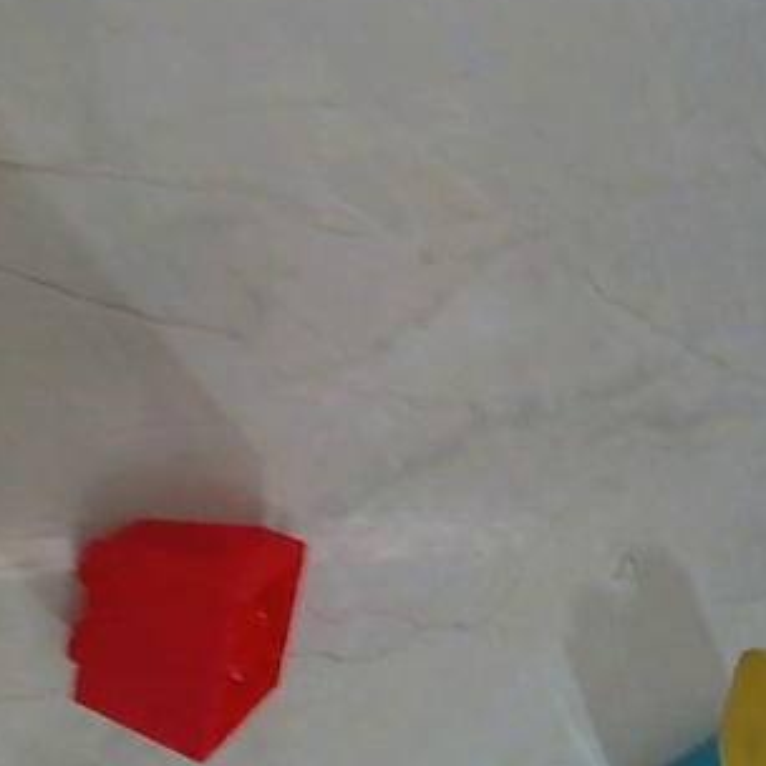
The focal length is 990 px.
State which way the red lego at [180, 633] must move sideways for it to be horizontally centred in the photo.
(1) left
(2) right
2

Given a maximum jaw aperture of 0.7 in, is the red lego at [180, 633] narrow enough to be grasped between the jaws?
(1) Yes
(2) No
2

